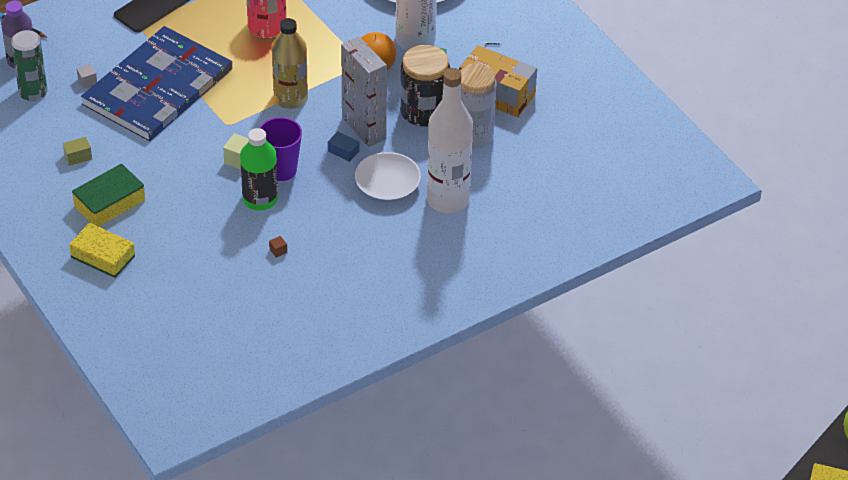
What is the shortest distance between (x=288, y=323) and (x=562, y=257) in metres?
0.495

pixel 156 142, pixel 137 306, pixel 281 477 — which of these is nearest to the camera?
pixel 137 306

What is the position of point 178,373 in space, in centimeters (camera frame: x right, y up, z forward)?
(-40.6, -22.1, 393.9)

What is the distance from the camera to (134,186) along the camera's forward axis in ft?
13.689

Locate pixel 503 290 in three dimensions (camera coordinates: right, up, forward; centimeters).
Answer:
(13.6, -8.6, 407.6)

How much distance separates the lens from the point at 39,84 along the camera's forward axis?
4345 mm

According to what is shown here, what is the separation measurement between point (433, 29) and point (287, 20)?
1.086ft

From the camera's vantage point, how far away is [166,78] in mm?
4389

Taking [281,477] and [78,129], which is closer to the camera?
[78,129]

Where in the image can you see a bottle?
(449,149)

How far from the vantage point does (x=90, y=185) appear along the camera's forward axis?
417.2cm

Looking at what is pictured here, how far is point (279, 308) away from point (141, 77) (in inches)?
23.98

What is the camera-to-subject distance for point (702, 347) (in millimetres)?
4905

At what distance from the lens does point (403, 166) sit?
167.65 inches

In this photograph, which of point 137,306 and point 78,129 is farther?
point 78,129

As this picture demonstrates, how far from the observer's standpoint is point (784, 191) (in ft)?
17.102

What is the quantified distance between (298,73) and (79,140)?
41.1cm

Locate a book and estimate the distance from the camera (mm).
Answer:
(156, 83), 4379 mm

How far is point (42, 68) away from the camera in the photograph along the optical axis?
4.330 m
